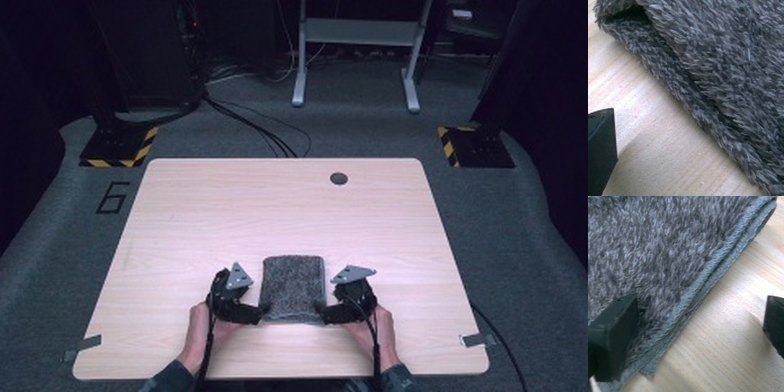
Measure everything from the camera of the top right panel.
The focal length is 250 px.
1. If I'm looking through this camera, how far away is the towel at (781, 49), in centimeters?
Around 10.7 cm.
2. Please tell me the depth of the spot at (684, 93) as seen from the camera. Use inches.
That's 4.3 in.
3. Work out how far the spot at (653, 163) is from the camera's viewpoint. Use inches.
Looks like 4.0 in.
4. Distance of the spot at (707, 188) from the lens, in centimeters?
9.7 cm.
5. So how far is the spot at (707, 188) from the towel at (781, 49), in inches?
The distance is about 2.6 in.
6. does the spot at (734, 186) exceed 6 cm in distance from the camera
Yes
